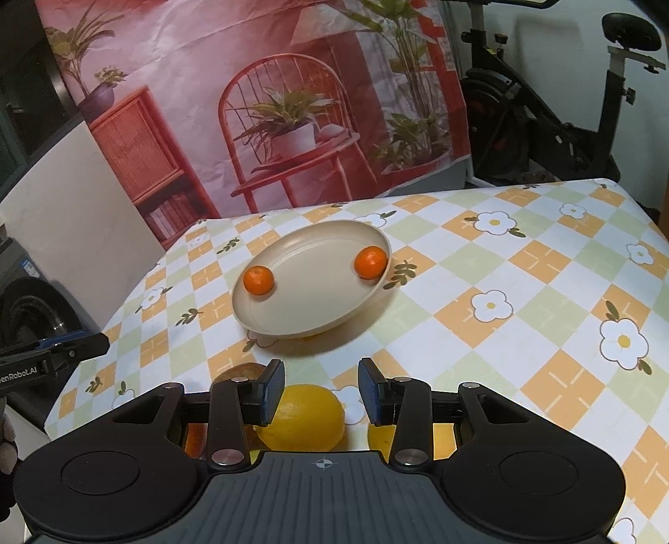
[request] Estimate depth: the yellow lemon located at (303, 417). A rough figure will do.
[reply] The depth is 19 centimetres.
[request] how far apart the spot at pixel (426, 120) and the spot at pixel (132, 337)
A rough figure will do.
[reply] 114 centimetres or so.
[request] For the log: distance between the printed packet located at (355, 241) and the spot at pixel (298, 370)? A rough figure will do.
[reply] I can't find the printed packet in this picture.
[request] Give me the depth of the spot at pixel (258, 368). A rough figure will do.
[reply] Somewhere near 24 centimetres.
